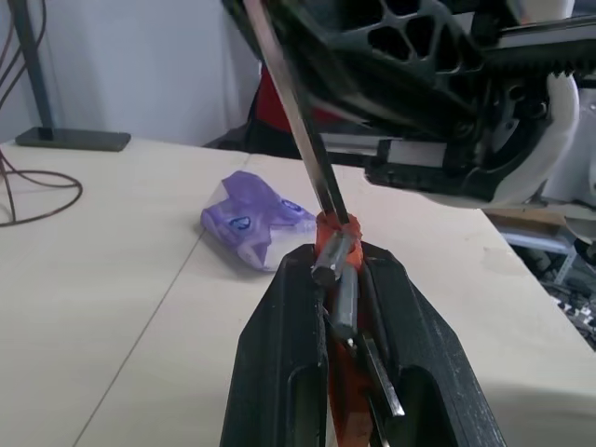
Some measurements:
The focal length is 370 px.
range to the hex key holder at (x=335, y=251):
7.4 cm
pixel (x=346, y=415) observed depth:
6.7 cm
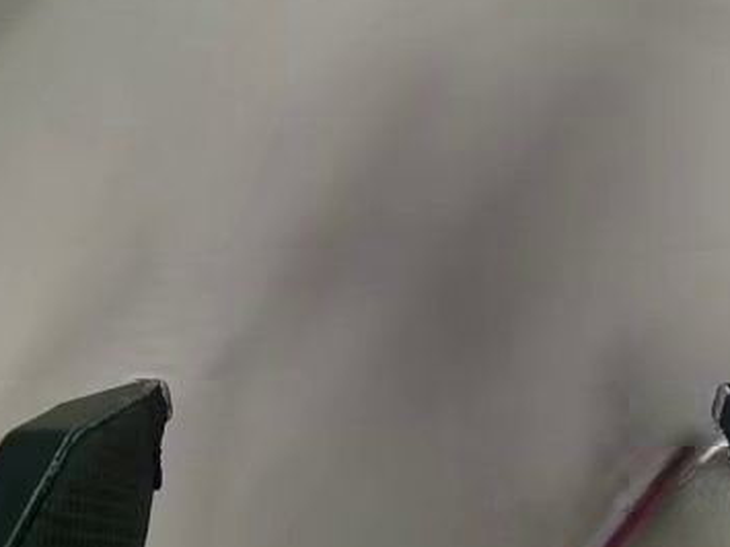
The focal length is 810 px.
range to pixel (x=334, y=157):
19.6 cm
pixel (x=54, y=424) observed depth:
7.7 cm
